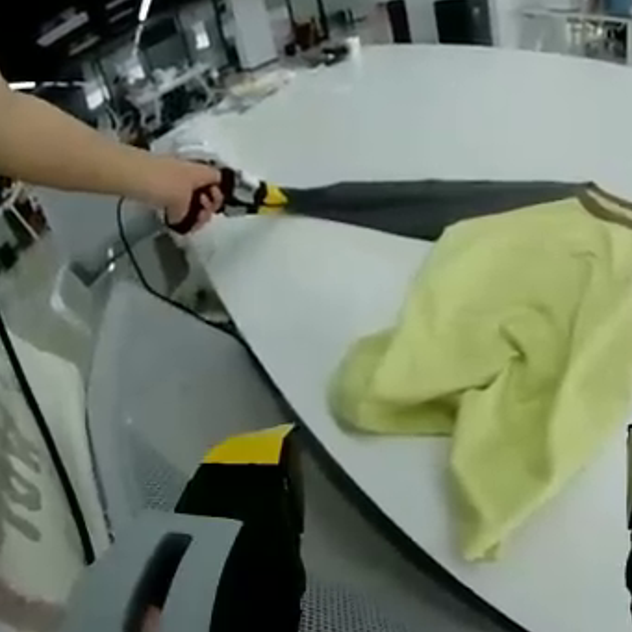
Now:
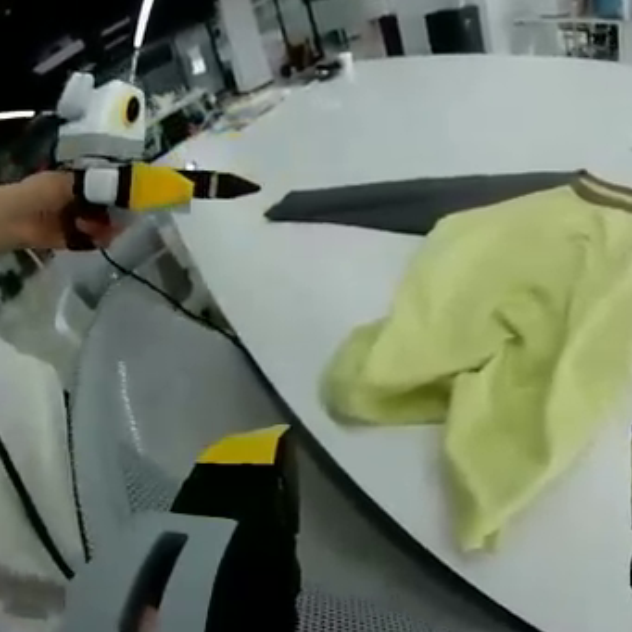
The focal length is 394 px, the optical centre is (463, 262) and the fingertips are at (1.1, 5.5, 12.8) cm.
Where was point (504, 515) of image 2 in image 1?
[506, 529]
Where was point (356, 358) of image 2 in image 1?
[365, 370]
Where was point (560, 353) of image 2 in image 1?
[564, 373]
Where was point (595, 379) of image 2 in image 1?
[596, 400]
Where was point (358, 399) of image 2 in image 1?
[367, 410]
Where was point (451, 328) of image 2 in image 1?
[457, 343]
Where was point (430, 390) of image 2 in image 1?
[438, 404]
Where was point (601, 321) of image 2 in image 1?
[604, 343]
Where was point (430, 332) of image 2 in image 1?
[438, 346]
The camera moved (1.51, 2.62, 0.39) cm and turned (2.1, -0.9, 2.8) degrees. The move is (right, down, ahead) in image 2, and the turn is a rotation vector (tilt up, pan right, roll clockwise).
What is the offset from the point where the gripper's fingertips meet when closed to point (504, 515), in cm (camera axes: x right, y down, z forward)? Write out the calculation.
In image 1: (506, 529)
Lens distortion: too large to triangulate
Depth by eye ≈ 19.1 cm
Right of the camera ≈ 2.4 cm
Down from the camera ≈ 14.6 cm
Offset = (right, down, depth) - fingertips = (2.4, 14.6, 19.1) - (1.1, 5.5, 12.8) = (1.3, 9.1, 6.3) cm
Between the fingers? no
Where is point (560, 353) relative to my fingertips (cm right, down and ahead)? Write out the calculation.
In image 1: (564, 373)
Lens distortion: too large to triangulate
Depth by eye ≈ 30.0 cm
Right of the camera ≈ 7.7 cm
Down from the camera ≈ 7.2 cm
Offset = (right, down, depth) - fingertips = (7.7, 7.2, 30.0) - (1.1, 5.5, 12.8) = (6.6, 1.7, 17.2) cm
Between the fingers? no
